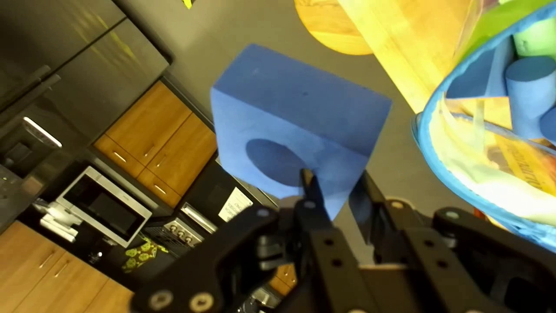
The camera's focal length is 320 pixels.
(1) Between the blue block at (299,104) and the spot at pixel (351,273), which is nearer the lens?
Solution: The spot at pixel (351,273) sits closer.
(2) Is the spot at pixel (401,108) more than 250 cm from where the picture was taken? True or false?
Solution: False
